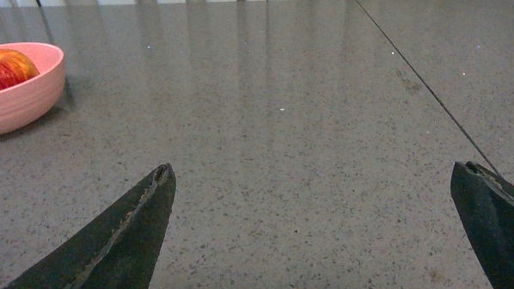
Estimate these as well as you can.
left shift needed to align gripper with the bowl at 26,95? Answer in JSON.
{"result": true}
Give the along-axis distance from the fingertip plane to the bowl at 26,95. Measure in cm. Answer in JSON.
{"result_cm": 17.8}
